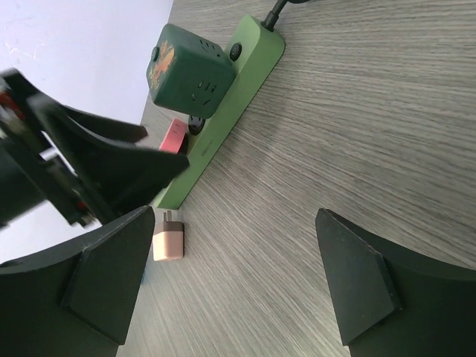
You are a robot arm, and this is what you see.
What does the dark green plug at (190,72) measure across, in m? Close to 0.071 m.
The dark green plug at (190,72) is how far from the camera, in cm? The camera is 23.5 cm from the dark green plug at (190,72).
